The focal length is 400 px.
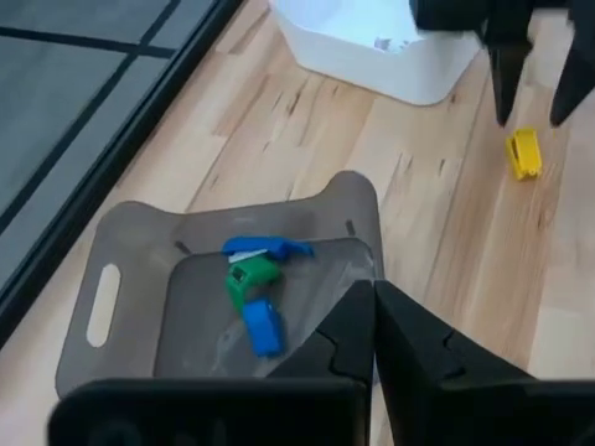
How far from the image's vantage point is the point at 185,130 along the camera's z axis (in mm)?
441

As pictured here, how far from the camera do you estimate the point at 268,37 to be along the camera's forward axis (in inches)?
18.93

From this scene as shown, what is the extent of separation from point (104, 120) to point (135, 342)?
6.276 feet

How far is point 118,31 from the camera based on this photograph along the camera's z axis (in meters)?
2.307

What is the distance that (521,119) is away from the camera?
1.095 feet

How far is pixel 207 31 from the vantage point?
49.7 cm

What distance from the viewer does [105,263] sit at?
11.43 inches

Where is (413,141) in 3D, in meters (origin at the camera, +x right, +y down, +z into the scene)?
(0.105, -0.073, 0.354)

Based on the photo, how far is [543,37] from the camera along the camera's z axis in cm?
37.1

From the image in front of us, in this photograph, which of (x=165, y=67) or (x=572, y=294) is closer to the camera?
(x=572, y=294)

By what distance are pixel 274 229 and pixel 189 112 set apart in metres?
0.213

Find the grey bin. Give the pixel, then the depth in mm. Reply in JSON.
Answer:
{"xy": [161, 285], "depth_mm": 337}

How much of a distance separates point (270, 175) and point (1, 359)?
0.277 meters

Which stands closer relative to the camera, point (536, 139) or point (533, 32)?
point (536, 139)

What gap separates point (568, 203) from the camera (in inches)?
11.32

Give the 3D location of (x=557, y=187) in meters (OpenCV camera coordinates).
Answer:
(0.204, -0.028, 0.296)

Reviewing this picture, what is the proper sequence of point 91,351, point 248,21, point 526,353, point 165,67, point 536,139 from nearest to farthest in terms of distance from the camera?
point 526,353, point 91,351, point 536,139, point 165,67, point 248,21

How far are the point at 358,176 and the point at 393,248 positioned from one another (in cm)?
8.3
